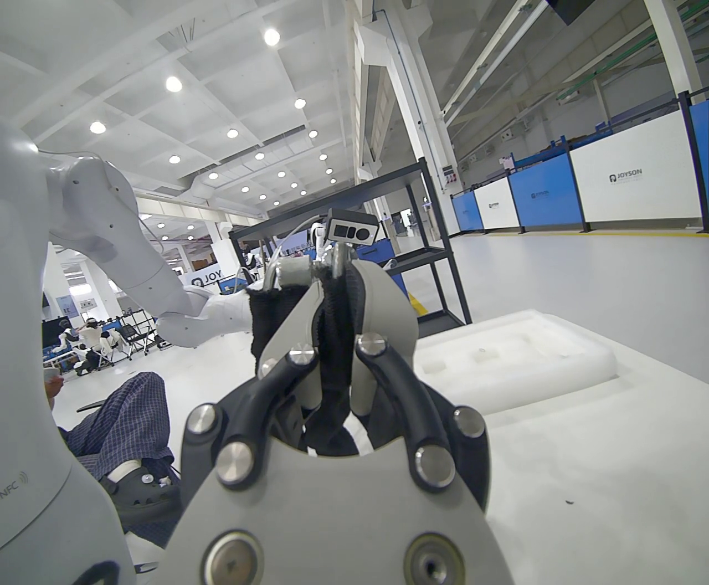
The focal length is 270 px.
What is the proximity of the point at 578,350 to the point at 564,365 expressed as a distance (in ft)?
0.141

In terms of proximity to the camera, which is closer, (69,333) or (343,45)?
(343,45)

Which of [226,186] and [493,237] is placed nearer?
[493,237]

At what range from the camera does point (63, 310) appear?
15.487ft

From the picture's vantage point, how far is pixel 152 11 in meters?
2.099

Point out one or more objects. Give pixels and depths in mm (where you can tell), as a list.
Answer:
- tray [520, 354]: 426 mm
- cylinder [293, 273]

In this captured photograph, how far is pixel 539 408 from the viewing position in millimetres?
350

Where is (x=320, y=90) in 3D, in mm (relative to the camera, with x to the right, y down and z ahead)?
(-426, -3543, 4741)

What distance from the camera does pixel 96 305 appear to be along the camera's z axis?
5.395 m

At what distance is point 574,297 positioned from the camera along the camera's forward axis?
1920 millimetres

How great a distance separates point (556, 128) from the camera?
15.403 feet

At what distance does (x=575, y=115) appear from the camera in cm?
431.6

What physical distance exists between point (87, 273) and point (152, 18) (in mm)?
5308

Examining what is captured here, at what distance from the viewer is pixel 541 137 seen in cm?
503.6

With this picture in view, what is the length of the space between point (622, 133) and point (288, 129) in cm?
540.6

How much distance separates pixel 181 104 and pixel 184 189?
244.3 centimetres

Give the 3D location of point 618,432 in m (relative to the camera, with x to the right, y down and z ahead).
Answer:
(0.315, 0.169, 0.272)

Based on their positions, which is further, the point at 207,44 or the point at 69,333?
the point at 69,333
